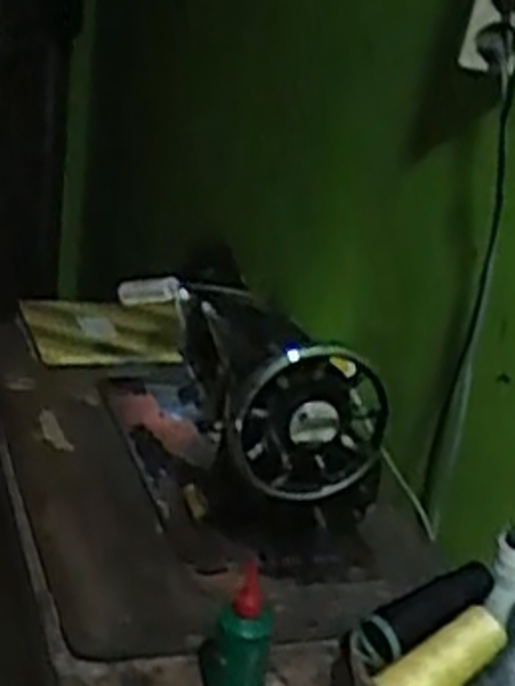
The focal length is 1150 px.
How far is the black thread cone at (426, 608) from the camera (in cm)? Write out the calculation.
Edges: (358, 651), (487, 567)
Actual size ≈ 11.7 cm
Apparent size = sqrt((487 - 358)^2 + (651 - 567)^2) = 154 px
Distance = focal length * actual size / apparent size = 1150 * 11.7 / 154 = 87.4 cm
